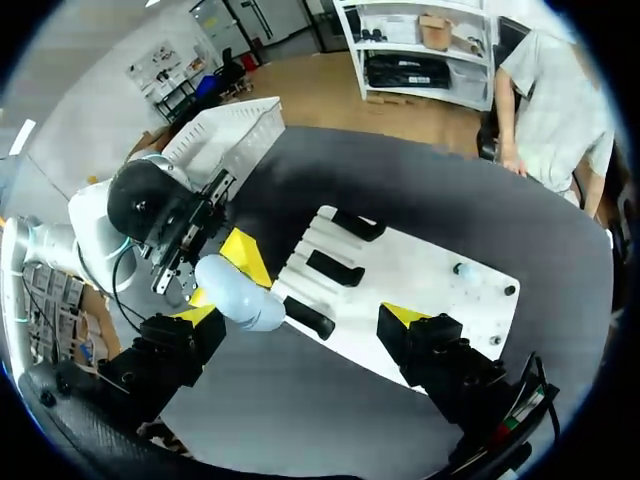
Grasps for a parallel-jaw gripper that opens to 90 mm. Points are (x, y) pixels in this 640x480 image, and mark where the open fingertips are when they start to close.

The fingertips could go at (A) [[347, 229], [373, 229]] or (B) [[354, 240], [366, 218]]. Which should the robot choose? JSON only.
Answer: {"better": "B", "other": "too_narrow"}

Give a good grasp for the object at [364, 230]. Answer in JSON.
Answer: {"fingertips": [[352, 243], [367, 215]]}

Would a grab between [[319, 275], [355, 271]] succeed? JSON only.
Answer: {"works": false, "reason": "too_narrow"}

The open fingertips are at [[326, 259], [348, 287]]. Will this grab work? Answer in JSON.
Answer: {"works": false, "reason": "too_narrow"}

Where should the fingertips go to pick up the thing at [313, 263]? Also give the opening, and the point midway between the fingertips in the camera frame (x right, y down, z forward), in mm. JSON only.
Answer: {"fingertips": [[328, 289], [345, 257]], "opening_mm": 43, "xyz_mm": [33, 46, 239]}

